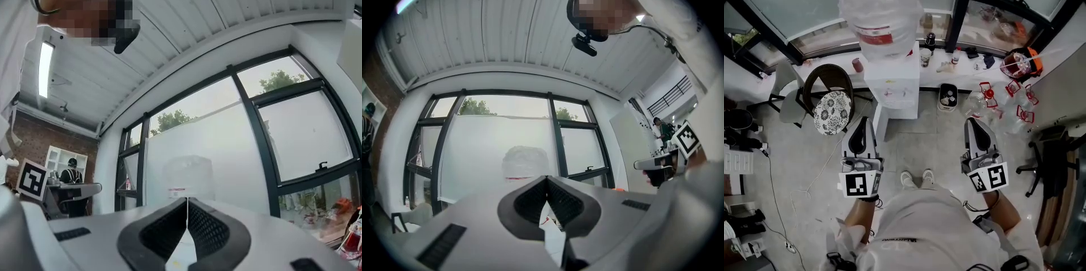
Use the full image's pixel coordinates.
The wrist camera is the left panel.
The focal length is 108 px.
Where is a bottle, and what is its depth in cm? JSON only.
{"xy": [187, 170], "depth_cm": 49.6}
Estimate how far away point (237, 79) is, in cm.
108.8
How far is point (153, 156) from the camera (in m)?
1.66
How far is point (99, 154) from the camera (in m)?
2.42
